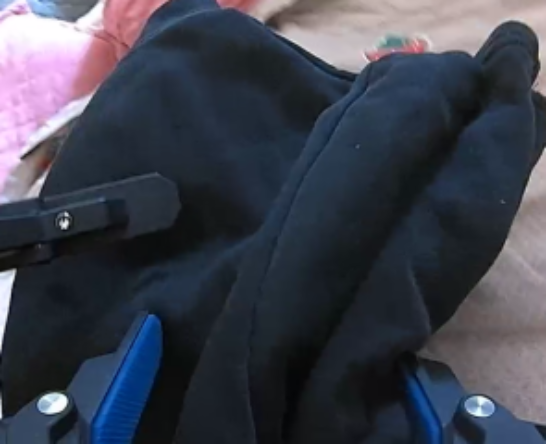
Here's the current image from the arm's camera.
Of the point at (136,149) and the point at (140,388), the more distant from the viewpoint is the point at (136,149).
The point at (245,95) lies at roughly 15.8 cm from the camera.
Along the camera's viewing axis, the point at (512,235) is 18.2 cm out.
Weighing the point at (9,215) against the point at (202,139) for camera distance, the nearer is the point at (9,215).
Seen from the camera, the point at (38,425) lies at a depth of 6.4 cm.
